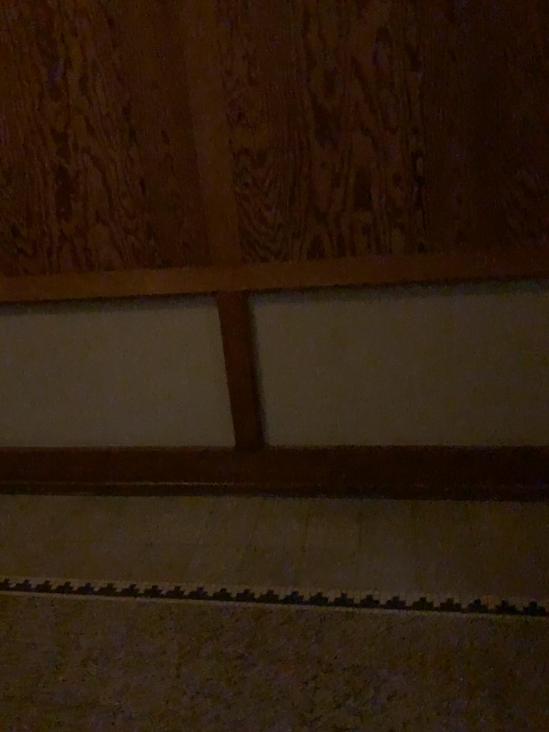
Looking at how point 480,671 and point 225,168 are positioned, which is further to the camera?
point 225,168

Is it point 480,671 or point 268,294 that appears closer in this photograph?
point 480,671

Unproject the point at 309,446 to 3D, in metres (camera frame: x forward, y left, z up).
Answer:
(2.47, -0.14, -0.36)

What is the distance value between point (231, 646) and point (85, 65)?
193cm

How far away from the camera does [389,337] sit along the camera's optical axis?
226 centimetres

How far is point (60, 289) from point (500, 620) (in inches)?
76.1

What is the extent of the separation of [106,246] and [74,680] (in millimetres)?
1450

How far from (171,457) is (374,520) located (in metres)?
0.88

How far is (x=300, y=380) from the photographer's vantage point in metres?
2.39

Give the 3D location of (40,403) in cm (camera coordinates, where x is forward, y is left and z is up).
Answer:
(263, 101, -20)

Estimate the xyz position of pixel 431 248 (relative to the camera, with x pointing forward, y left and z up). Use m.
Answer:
(2.09, -0.54, 0.37)

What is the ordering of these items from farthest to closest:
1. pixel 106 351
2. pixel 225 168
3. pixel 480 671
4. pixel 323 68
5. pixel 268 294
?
1. pixel 106 351
2. pixel 268 294
3. pixel 225 168
4. pixel 323 68
5. pixel 480 671

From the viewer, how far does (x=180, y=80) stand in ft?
6.65

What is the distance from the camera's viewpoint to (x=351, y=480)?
245cm

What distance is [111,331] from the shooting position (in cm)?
245

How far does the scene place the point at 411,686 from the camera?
64.3 inches

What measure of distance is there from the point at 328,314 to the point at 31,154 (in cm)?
123

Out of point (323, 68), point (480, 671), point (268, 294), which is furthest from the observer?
point (268, 294)

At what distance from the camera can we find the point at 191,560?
2191mm

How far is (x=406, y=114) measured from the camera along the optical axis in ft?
6.39

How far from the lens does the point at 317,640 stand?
71.0 inches

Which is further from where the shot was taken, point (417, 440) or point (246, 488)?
point (246, 488)

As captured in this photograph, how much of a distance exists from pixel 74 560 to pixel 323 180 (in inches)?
64.2
